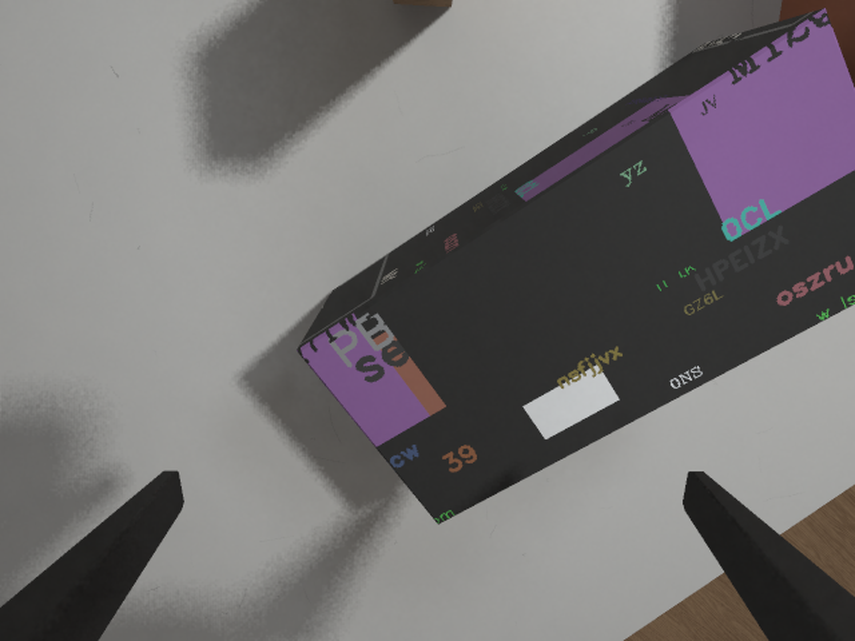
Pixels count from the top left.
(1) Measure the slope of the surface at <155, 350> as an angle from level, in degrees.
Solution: 0
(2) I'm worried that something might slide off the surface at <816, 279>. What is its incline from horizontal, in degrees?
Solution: 0
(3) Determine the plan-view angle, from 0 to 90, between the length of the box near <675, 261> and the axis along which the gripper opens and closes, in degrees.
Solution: 33
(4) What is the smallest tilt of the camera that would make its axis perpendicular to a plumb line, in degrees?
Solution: 70
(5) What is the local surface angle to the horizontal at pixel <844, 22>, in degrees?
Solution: 90
